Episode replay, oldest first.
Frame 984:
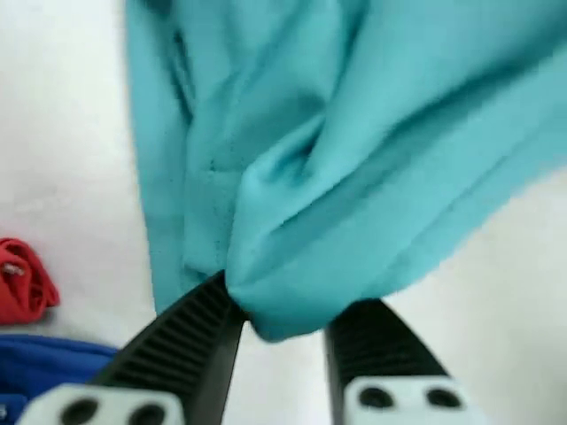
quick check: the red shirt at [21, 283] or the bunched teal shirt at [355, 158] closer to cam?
The bunched teal shirt is closest.
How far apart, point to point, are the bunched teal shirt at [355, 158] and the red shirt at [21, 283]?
Roughly 12.2 centimeters in a straight line.
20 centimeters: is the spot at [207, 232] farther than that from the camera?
Nope.
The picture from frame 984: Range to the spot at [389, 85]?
I'd say 12.0 centimeters.
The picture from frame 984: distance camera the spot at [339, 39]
12.5 centimeters.
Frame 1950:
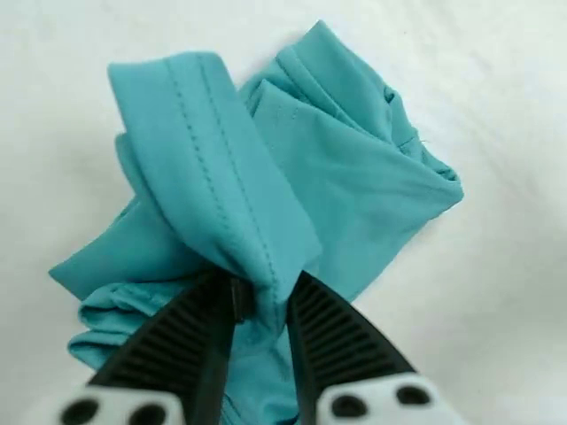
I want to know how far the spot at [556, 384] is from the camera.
It's roughly 22.1 centimeters from the lens.
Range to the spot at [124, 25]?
Roughly 20.5 centimeters from the viewpoint.
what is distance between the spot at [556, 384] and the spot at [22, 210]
Close to 30.5 centimeters.
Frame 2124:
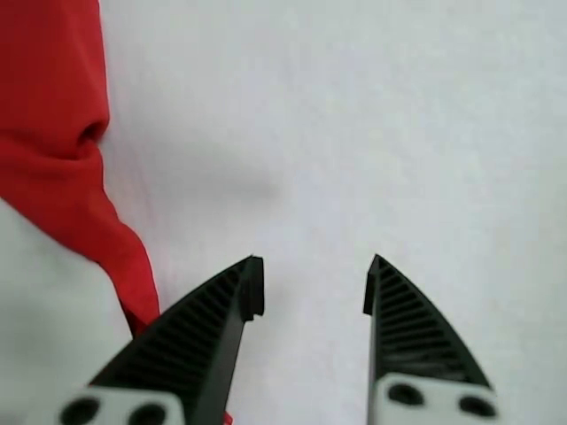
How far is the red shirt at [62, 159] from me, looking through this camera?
About 13.1 centimeters from the camera.
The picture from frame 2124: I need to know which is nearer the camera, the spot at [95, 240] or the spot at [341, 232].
The closer one is the spot at [95, 240].
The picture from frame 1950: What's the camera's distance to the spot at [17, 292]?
Maybe 21.6 centimeters.
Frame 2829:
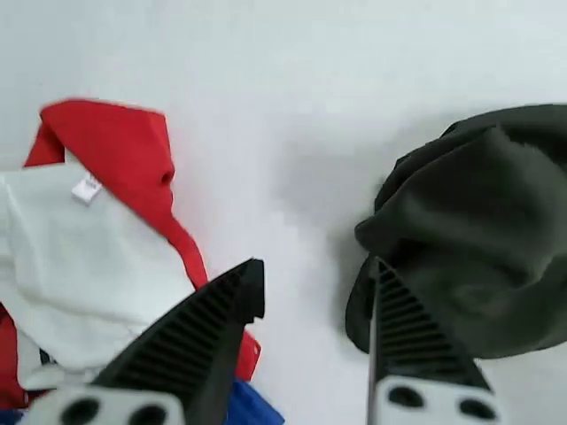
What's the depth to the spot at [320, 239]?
26.6 centimeters.
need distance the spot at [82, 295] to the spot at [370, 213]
Around 18.1 centimeters.
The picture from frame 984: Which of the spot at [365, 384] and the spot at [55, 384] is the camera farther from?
That would be the spot at [55, 384].
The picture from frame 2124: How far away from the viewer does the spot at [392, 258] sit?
About 17.0 centimeters.
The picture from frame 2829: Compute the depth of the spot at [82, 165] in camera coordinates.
It's about 25.7 centimeters away.
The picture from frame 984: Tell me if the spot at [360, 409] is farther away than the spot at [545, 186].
Nope.
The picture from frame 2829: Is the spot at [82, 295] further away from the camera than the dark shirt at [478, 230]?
Yep.
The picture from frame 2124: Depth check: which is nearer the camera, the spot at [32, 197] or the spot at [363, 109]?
Pretty sure it's the spot at [32, 197].
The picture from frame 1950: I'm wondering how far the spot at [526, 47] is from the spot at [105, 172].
22.7 centimeters
